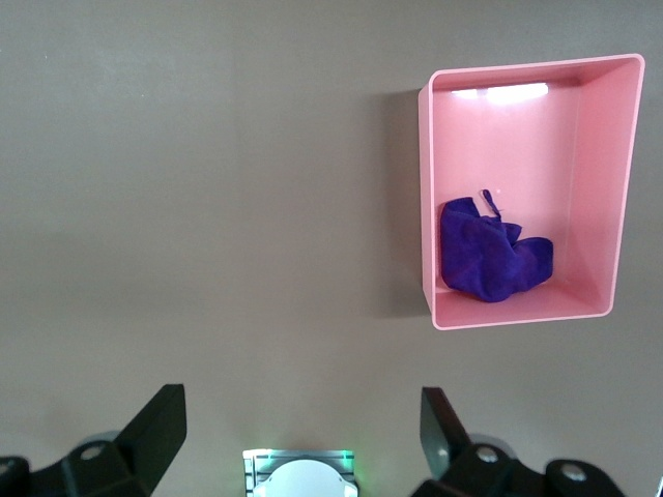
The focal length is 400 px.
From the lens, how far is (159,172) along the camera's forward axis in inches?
22.15

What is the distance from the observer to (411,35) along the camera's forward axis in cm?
51.8

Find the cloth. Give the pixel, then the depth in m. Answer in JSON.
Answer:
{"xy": [492, 260], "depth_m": 0.552}

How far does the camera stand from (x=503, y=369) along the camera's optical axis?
663 millimetres

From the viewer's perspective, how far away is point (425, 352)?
65.2 cm

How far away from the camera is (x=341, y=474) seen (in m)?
0.723

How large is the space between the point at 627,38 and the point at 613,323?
41.9 centimetres

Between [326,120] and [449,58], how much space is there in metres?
0.180

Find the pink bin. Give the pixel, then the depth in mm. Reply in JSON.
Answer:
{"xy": [606, 186], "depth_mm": 512}

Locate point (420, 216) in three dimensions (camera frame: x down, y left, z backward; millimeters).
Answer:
(-49, -126, -587)

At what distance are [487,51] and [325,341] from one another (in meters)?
0.477

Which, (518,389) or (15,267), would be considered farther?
(518,389)

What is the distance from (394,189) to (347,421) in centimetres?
40.4

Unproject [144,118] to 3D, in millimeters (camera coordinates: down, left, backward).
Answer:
(-179, 258, -542)

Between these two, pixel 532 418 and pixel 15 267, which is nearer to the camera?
pixel 15 267

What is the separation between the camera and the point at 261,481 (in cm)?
72.6

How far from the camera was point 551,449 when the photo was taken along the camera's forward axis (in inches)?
28.02

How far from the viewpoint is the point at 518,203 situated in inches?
23.00
